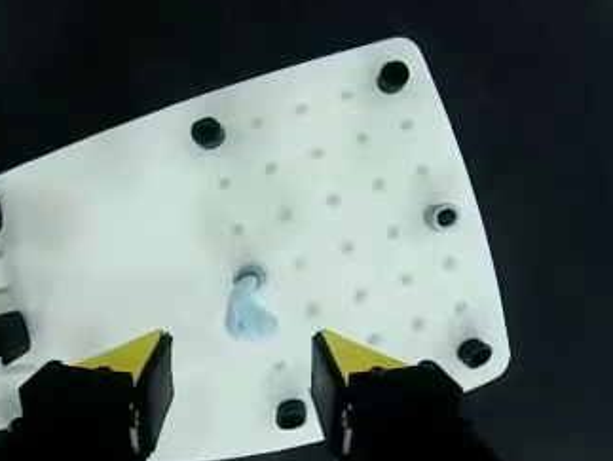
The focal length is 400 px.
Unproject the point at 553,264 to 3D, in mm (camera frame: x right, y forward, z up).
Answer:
(119, 166, -19)

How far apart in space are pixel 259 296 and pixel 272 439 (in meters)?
0.066

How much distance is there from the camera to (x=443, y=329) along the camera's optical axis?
16.0 centimetres

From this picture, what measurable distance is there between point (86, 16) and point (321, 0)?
0.122 m

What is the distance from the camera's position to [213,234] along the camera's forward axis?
0.159 meters

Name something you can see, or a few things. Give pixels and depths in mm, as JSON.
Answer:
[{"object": "board", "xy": [319, 184], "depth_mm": 159}, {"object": "earbud", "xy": [247, 306], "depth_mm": 132}]

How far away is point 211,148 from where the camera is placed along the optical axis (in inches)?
6.22

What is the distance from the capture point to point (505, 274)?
16.5 centimetres

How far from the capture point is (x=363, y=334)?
6.28 inches

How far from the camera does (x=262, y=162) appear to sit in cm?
15.9

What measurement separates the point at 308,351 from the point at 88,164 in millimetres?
125

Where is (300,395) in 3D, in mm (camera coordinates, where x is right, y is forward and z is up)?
(-1, 159, -70)

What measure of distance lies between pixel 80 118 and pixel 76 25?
2.16 inches

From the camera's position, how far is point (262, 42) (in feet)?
0.538

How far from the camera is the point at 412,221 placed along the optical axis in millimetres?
160
